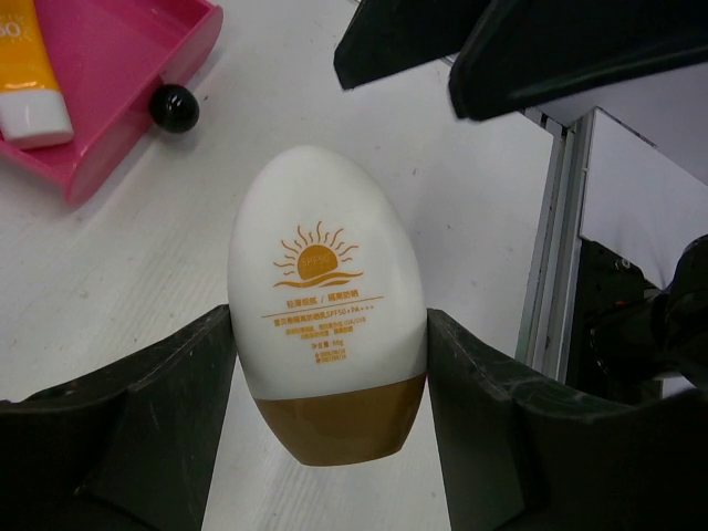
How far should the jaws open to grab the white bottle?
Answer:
5.7 cm
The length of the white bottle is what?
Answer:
9.9 cm
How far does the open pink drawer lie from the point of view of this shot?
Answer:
25.4 cm
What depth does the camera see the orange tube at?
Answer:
24.4 cm
